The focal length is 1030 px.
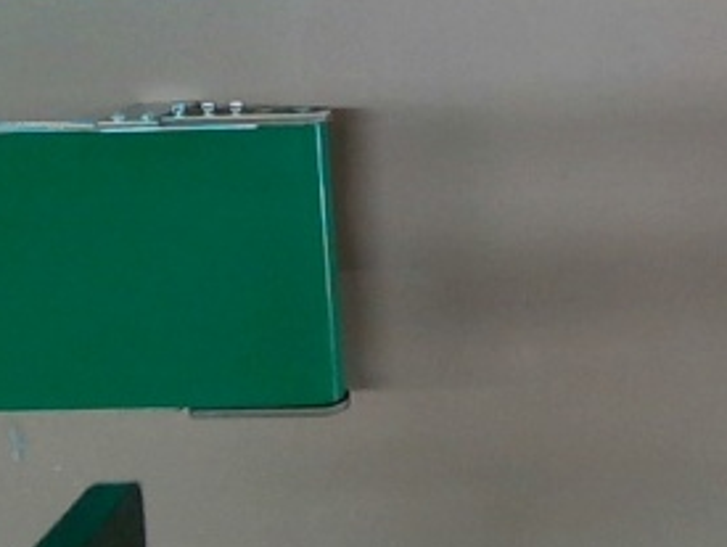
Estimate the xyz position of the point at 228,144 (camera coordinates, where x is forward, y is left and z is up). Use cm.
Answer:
(51.7, 6.5, 6.5)

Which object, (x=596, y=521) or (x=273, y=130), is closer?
(x=273, y=130)

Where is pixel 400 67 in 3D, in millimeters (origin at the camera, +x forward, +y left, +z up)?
(555, -20, 113)

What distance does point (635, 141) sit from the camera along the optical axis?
547mm

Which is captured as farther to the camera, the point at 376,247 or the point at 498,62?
the point at 376,247

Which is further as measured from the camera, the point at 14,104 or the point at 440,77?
the point at 14,104

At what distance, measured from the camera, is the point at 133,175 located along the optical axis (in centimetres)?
52.8

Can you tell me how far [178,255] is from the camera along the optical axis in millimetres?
540

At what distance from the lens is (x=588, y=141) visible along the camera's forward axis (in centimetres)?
55.1

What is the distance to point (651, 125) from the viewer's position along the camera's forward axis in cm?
54.2

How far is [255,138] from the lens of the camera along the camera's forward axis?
1.689ft

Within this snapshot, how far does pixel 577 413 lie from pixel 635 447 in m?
0.04

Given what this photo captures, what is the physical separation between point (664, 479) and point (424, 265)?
194mm

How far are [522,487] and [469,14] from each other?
0.28 metres

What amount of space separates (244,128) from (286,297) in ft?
0.30

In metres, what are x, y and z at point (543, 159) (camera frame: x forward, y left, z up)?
(0.559, -0.100, 0.063)

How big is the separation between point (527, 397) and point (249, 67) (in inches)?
9.74

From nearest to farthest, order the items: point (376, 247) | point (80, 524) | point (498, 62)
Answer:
point (80, 524), point (498, 62), point (376, 247)

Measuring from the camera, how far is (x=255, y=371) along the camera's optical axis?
0.56 metres

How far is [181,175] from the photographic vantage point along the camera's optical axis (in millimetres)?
525

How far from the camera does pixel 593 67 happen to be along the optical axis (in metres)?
0.54

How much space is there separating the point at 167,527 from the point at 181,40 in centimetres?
29.8

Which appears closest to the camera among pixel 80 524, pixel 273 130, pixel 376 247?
pixel 80 524
